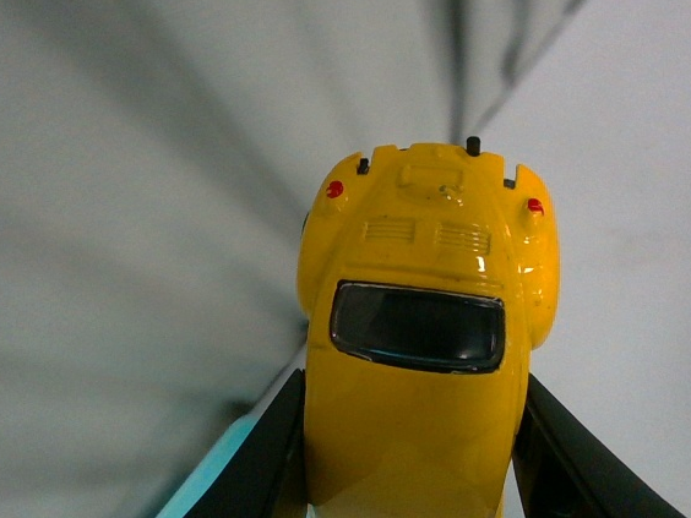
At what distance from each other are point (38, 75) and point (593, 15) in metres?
0.448

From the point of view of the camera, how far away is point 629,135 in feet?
1.251

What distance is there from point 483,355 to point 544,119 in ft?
1.280

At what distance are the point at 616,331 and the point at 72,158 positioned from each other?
13.19 inches

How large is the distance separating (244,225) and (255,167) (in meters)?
0.039

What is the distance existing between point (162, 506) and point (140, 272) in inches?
9.70

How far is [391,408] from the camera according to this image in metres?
0.076

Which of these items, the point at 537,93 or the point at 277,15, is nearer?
the point at 277,15

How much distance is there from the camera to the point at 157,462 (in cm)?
34.3

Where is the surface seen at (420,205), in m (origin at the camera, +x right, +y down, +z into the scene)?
(0.013, -0.009, 0.081)

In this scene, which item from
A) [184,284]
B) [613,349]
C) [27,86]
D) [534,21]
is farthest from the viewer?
[534,21]

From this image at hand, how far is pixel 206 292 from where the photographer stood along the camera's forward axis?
27.8 centimetres

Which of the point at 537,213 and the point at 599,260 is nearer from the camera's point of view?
the point at 537,213

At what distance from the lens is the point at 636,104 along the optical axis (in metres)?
0.389

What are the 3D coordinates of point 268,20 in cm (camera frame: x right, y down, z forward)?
(-2.9, -9.1, 18.9)

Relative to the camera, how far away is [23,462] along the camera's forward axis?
0.817 feet

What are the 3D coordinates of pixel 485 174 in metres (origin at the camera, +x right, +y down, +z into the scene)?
(0.025, -0.015, 0.086)

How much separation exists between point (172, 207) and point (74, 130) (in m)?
0.059

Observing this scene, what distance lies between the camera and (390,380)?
0.249ft

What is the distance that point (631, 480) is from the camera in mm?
67

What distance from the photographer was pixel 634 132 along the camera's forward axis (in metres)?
0.381

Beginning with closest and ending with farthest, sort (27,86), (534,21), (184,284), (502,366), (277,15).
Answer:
(502,366) → (27,86) → (277,15) → (184,284) → (534,21)
